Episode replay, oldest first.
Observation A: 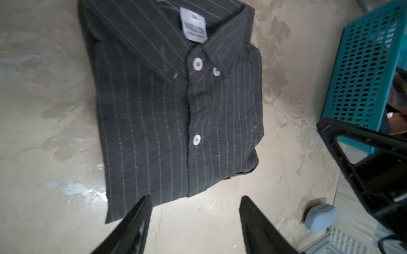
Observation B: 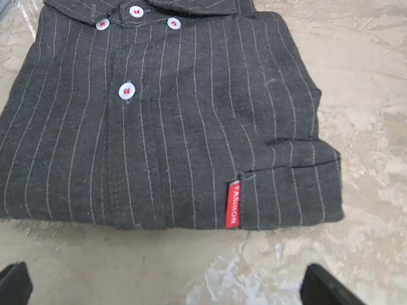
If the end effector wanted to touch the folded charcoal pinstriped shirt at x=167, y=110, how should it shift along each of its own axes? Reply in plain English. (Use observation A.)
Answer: 2.6 cm to the left, 3.5 cm up and 7.1 cm forward to reach the folded charcoal pinstriped shirt at x=167, y=110.
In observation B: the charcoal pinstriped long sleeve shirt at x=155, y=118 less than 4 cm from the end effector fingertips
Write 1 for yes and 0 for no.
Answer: 0
